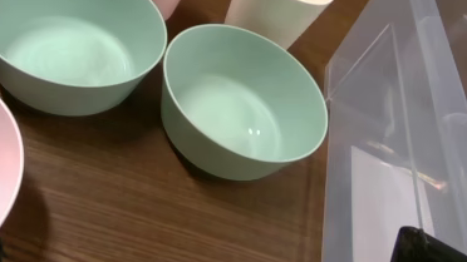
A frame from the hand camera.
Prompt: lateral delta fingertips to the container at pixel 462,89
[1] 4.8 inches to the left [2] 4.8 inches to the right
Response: [2] 4.8 inches to the right

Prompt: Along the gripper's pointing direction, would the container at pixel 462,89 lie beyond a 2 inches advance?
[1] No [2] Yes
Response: [2] Yes

